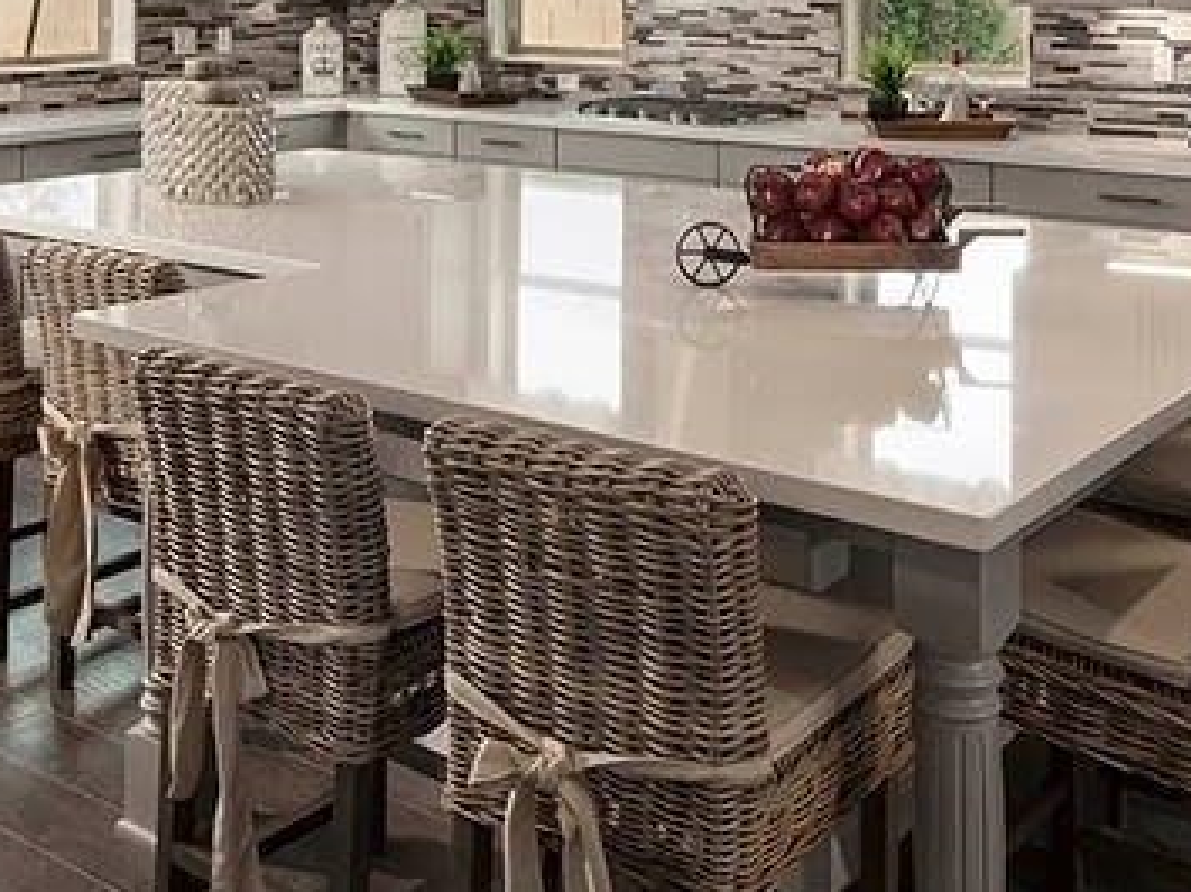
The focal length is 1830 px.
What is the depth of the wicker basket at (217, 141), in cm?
395.1
